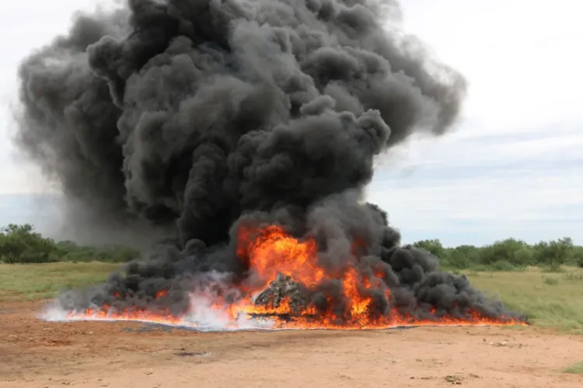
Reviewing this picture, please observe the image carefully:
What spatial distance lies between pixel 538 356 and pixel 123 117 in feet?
81.1

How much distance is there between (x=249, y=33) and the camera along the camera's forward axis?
29.6 meters

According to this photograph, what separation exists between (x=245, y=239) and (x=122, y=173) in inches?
583

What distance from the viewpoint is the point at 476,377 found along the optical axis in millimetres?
13398

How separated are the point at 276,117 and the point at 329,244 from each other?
345 inches

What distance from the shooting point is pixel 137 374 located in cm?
1389

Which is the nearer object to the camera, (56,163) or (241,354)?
(241,354)

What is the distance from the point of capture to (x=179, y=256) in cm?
2945

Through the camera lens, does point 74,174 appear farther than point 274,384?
Yes

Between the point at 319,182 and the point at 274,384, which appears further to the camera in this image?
the point at 319,182

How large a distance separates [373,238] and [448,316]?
15.2 feet

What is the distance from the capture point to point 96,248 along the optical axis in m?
67.6

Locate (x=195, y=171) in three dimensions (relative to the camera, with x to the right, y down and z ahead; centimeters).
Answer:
(-481, -113, 2883)

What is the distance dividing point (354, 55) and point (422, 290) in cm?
1516

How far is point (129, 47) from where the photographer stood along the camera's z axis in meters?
31.8

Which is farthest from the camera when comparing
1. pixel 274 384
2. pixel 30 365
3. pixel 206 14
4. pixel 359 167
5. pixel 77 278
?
pixel 77 278

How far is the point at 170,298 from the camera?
24.9 m

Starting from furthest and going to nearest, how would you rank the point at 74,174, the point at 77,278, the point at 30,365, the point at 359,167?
the point at 77,278 → the point at 74,174 → the point at 359,167 → the point at 30,365

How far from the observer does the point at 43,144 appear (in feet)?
131

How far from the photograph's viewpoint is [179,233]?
31531 millimetres

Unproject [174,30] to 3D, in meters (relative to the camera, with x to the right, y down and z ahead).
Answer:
(-6.63, -9.26, 32.62)

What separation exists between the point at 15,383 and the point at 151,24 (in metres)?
23.5

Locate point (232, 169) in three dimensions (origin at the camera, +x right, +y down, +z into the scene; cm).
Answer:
(-297, -124, 2875)
